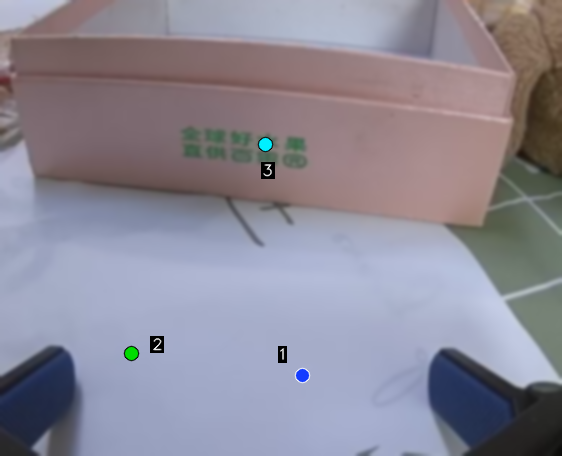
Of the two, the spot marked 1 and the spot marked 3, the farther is the spot marked 3.
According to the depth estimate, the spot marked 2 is sixteen centimetres from the camera.
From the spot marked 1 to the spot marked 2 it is five centimetres.
